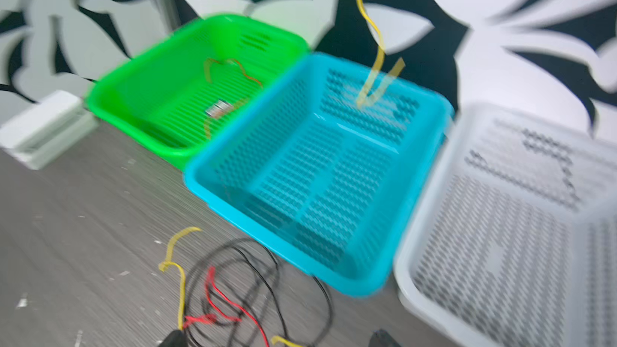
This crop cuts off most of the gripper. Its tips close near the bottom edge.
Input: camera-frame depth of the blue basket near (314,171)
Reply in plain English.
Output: 44.7 centimeters, roughly.
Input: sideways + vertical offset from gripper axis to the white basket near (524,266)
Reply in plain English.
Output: Shift 33.6 centimeters right and 14.9 centimeters down.
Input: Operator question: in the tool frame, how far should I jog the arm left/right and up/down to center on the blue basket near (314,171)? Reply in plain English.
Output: Go 5.3 centimeters right and 7.3 centimeters down.
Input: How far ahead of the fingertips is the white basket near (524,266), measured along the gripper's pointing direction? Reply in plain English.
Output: 21.5 centimeters forward.
